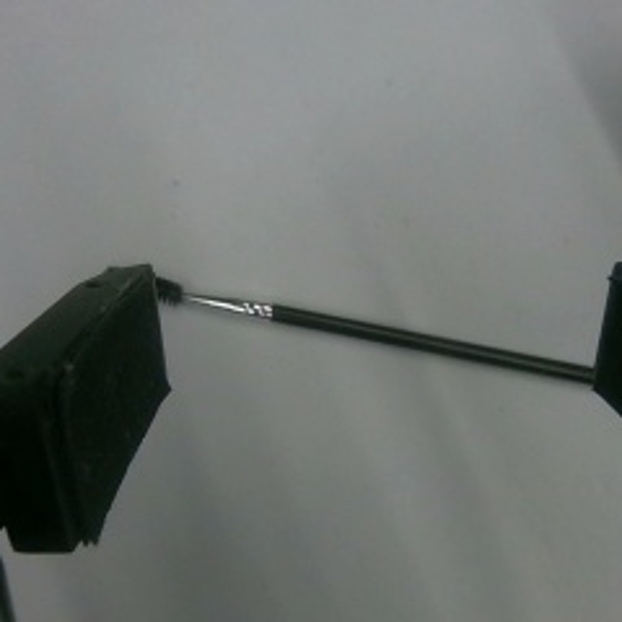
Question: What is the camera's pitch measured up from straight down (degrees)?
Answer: 8°

